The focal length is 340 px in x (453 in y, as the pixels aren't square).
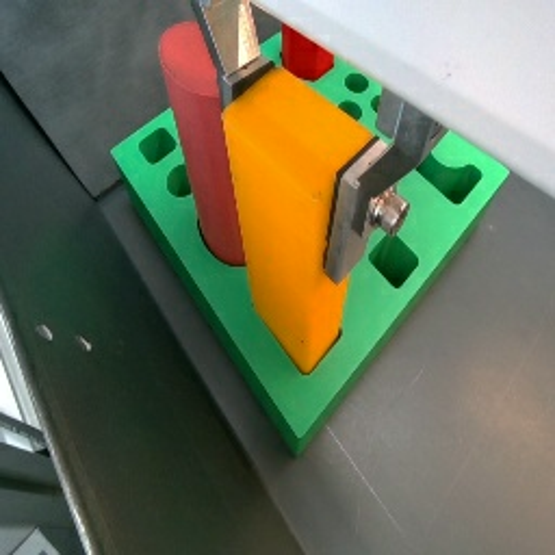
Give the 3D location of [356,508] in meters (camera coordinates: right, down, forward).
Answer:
(0.055, 0.111, 0.218)

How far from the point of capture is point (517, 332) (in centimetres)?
26.3

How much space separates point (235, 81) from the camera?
0.136 metres

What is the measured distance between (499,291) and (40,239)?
1.068ft

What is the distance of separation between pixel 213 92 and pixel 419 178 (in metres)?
0.176

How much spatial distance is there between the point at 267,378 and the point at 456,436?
0.457 feet

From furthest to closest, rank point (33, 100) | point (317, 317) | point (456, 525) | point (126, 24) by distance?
1. point (126, 24)
2. point (33, 100)
3. point (456, 525)
4. point (317, 317)

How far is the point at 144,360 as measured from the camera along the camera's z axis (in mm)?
190

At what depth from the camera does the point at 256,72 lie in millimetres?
140

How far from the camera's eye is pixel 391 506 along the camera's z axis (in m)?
0.218

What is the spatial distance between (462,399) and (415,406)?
3.5cm

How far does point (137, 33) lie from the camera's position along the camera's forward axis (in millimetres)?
320

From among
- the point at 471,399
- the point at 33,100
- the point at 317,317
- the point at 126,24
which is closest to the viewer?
the point at 317,317

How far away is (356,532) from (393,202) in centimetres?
17.2

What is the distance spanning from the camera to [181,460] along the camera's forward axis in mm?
155

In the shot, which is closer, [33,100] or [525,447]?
[525,447]

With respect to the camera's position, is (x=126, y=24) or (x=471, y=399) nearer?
(x=471, y=399)

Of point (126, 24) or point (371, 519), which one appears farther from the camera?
point (126, 24)

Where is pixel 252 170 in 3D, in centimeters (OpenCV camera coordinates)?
(-0.7, -3.3, 13.7)

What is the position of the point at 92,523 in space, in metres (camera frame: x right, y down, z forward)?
(-0.049, 0.051, 0.093)

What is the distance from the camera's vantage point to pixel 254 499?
20.0 cm

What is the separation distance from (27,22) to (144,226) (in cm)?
15.3

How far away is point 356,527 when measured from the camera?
0.214 m
